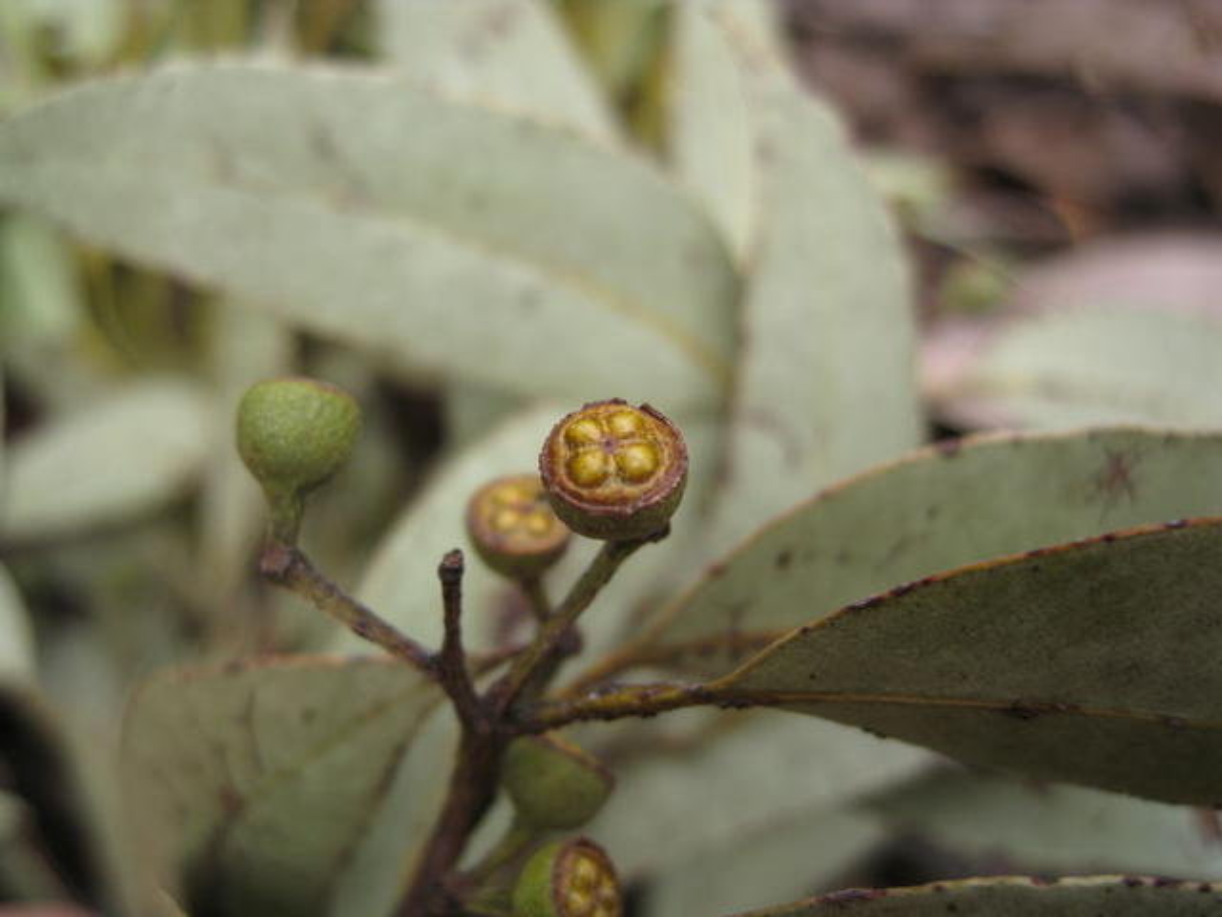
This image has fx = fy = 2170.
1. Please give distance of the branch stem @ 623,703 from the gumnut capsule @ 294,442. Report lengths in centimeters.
2.1 cm
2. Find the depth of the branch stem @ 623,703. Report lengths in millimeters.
104 mm
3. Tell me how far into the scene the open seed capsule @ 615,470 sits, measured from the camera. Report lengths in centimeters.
9.9 cm
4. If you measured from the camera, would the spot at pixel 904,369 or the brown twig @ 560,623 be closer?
the brown twig @ 560,623
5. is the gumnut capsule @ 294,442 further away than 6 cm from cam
yes
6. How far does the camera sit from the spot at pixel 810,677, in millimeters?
104 mm
